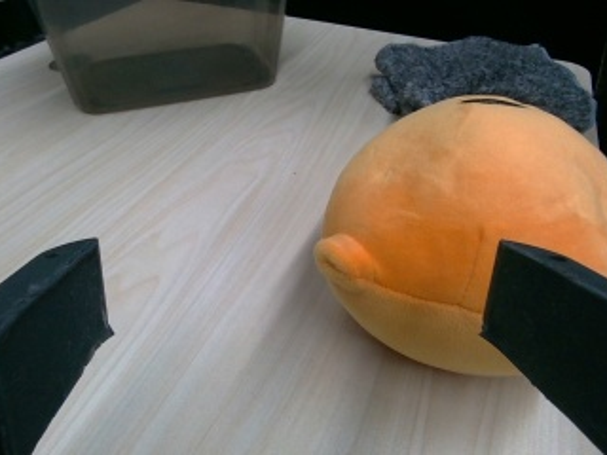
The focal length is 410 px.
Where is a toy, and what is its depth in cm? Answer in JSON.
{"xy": [471, 228], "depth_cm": 14.1}
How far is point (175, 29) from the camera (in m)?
0.339
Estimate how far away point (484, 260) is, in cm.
13.8
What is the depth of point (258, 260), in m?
0.248
